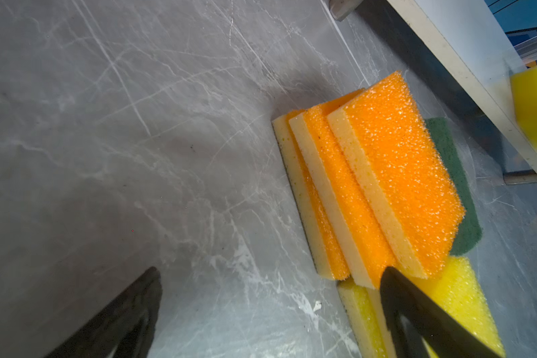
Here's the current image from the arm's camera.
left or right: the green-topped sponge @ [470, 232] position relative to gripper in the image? right
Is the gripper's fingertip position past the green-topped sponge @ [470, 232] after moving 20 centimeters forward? yes
